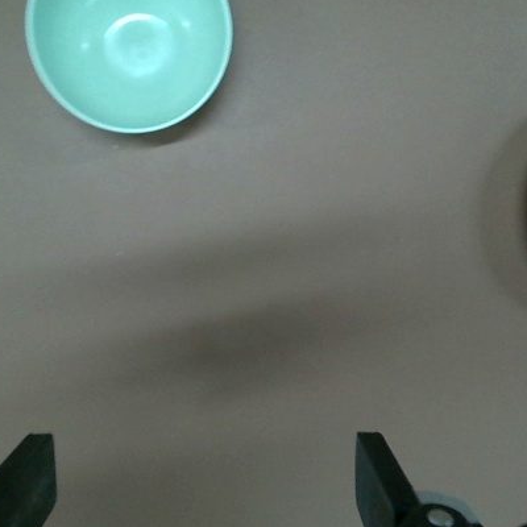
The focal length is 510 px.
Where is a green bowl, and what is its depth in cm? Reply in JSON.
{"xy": [127, 7], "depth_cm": 37.7}
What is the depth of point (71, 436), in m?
0.43
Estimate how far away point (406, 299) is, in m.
0.44
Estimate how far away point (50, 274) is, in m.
0.41
